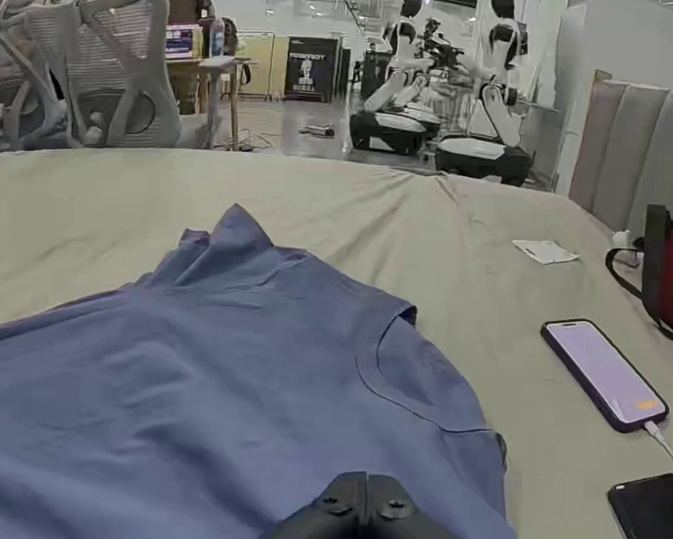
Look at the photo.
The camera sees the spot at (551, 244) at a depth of 65 centimetres.
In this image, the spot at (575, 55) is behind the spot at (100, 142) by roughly 138 centimetres.
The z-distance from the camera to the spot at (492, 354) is 38 centimetres.
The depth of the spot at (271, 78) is 628 centimetres.
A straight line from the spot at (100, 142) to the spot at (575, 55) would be 312 centimetres long.
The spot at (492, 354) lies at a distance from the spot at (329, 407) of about 19 centimetres.
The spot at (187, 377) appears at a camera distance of 29 centimetres.
